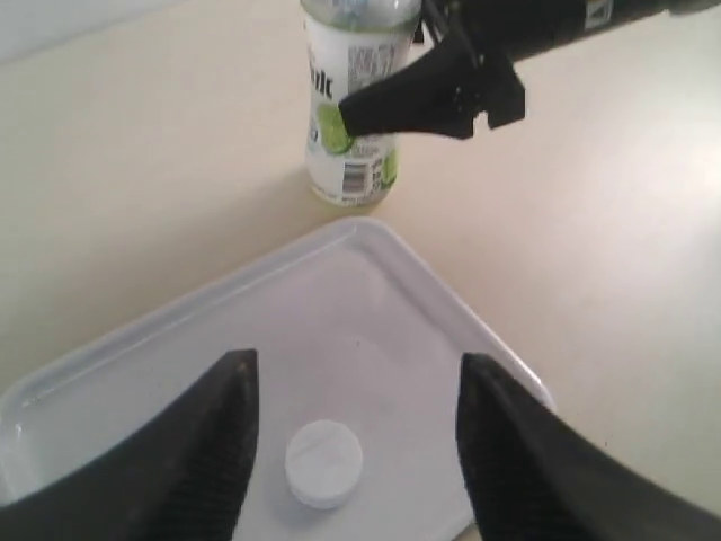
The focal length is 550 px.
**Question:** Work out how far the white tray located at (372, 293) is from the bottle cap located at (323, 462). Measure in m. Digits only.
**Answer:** 0.105

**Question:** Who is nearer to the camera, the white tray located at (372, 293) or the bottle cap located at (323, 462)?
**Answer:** bottle cap

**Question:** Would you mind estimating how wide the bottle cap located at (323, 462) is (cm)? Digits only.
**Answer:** 3.7

